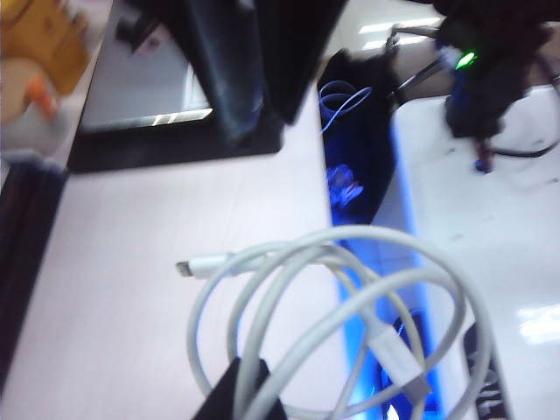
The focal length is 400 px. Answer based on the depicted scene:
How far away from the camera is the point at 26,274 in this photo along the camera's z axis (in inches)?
16.42

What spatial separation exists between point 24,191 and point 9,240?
2.30 inches

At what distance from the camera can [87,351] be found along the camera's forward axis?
1.254 feet

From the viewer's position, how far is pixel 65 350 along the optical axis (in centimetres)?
38.5

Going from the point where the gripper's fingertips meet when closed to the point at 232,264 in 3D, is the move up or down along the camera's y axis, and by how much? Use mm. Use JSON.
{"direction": "up", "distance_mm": 21}

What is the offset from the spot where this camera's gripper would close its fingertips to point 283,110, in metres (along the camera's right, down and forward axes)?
(0.008, -0.071, 0.037)

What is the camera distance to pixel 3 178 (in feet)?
1.428

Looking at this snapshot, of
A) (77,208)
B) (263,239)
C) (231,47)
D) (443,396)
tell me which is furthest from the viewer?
(77,208)

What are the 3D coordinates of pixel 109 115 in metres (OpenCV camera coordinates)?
(-0.224, -0.121, 0.504)

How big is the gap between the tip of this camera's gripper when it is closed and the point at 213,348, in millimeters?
295

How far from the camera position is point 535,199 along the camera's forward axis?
0.406 m

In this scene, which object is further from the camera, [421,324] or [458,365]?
[421,324]

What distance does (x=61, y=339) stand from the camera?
391 mm

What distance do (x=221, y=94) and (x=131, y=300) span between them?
320mm

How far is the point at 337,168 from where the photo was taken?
39.60 inches

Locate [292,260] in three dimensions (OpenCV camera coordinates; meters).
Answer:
(0.002, 0.016, 0.131)

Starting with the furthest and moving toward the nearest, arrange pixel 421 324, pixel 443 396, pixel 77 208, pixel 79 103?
1. pixel 79 103
2. pixel 77 208
3. pixel 421 324
4. pixel 443 396

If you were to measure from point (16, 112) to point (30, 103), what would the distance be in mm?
18

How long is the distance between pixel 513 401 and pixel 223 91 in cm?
33.6

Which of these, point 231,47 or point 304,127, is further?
point 304,127

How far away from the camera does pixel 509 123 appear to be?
45.3cm

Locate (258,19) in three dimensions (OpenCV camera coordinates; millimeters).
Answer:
(-10, -64, 133)

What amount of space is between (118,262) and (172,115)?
0.189 m

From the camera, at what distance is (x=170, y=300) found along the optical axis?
0.398 metres

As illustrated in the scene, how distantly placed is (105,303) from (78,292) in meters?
0.034

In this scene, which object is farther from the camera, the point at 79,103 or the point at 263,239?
the point at 79,103

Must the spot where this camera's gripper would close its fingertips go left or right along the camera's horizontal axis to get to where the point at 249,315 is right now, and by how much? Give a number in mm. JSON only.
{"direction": "left", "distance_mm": 26}
